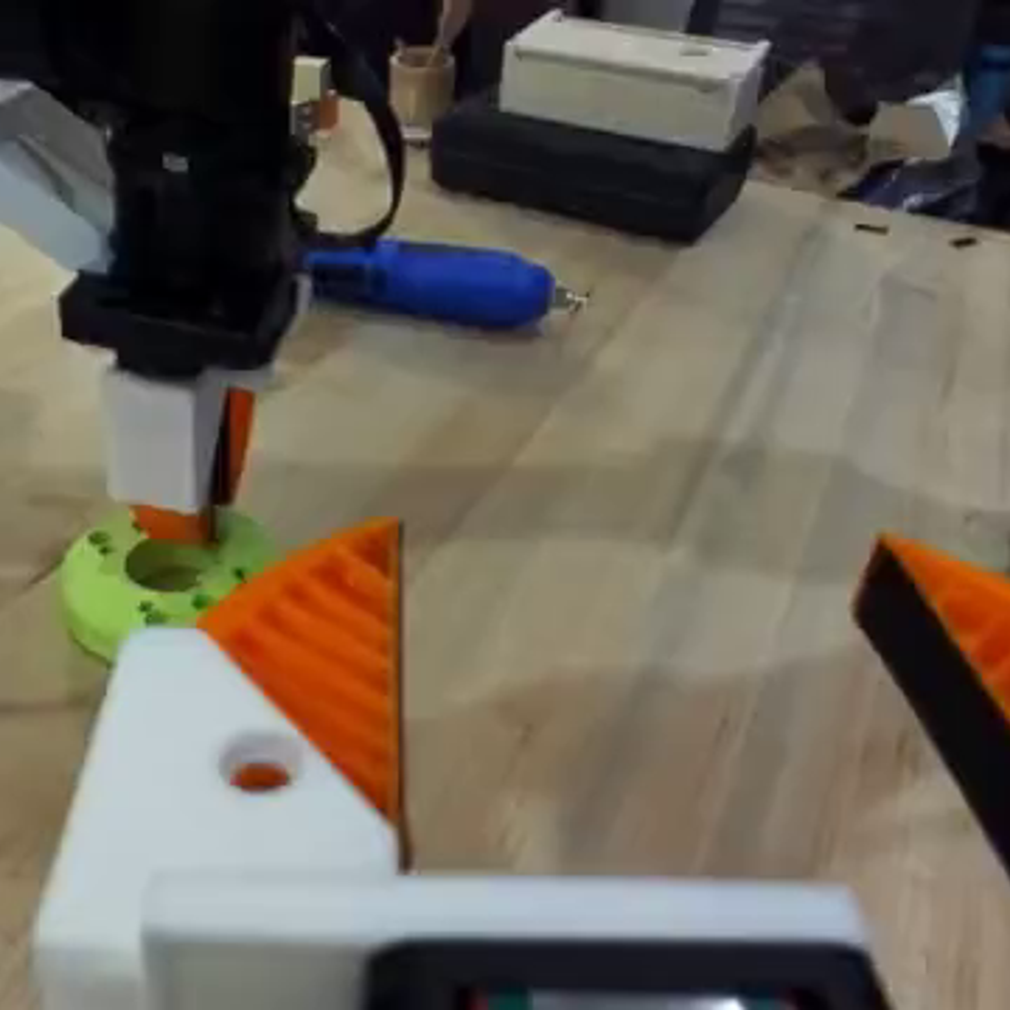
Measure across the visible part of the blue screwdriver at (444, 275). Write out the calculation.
Physical size ≈ 4.4 cm
Endpoints: (440, 317), (448, 244)
Size in the image = sqrt((448 - 440)^2 + (317 - 244)^2) = 73 px
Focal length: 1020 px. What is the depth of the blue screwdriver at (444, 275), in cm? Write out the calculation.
Distance = focal length * physical size / size in the image = 1020 * 4.4 / 73 = 61.5 cm
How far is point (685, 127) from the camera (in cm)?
77.1
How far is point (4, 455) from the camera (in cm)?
50.2
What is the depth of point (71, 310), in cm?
32.4
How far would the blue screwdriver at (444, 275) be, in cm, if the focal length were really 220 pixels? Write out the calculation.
Distance = focal length * physical size / size in the image = 220 * 4.4 / 73 = 13.3 cm
